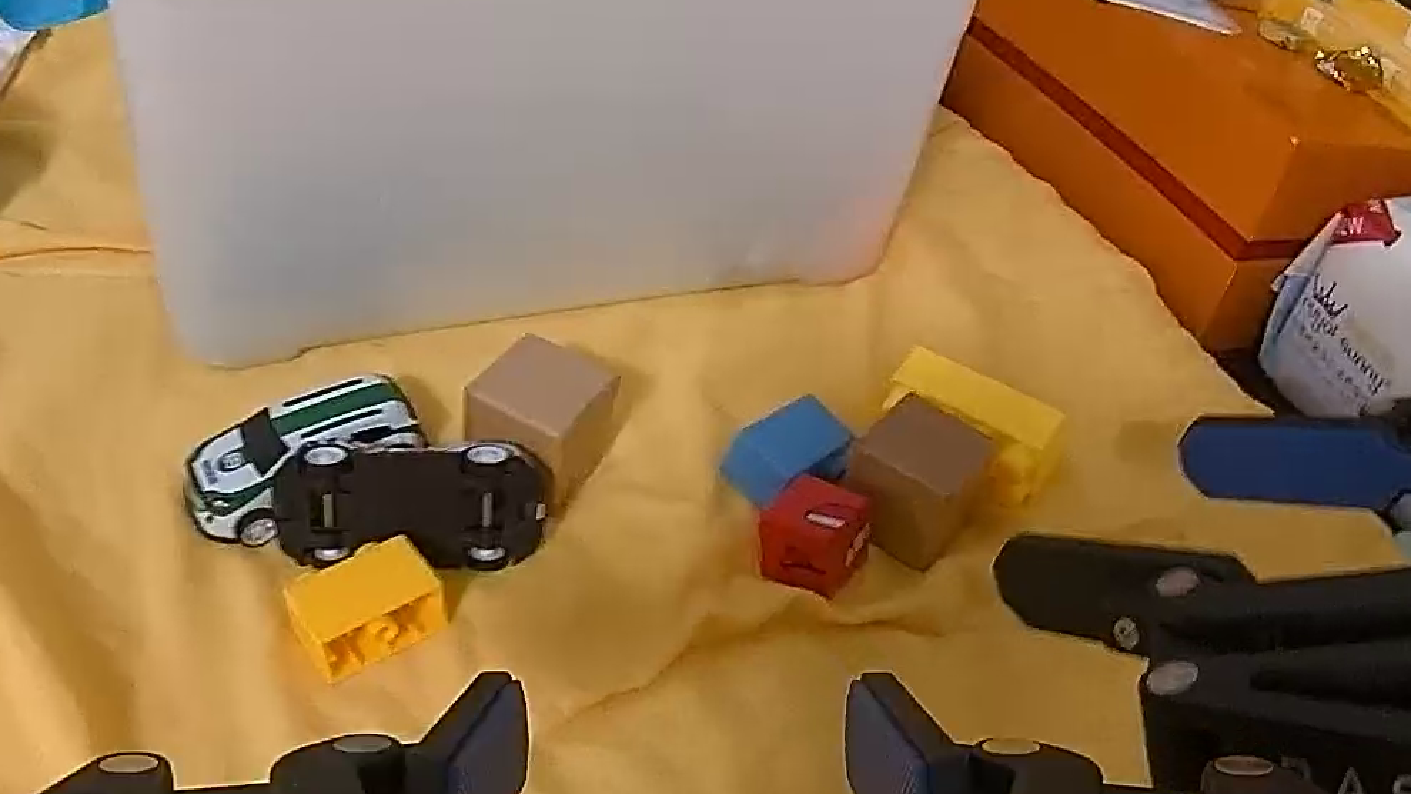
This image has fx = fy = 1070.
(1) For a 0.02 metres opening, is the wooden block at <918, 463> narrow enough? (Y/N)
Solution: N
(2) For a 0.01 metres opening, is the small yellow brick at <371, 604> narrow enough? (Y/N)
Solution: N
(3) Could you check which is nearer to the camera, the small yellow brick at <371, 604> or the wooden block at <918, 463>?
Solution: Pretty sure it's the small yellow brick.
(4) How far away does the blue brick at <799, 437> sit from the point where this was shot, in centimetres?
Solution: Estimated at 28.1 centimetres.
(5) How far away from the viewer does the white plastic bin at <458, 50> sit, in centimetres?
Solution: About 24.2 centimetres from the camera.
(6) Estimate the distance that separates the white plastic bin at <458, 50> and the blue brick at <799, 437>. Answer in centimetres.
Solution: roughly 13.2 centimetres
